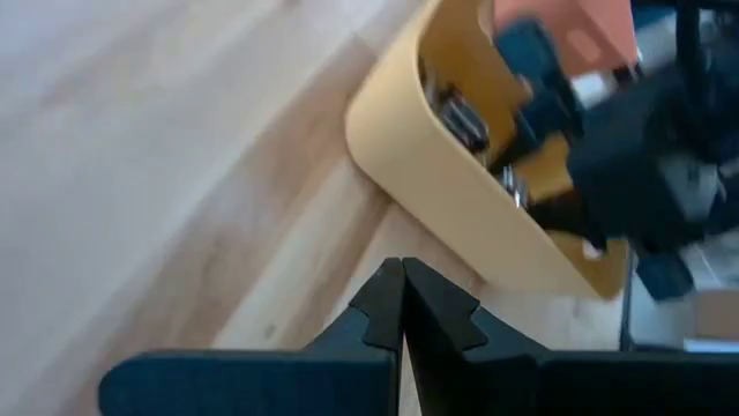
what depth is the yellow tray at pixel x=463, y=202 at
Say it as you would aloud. Eight inches.
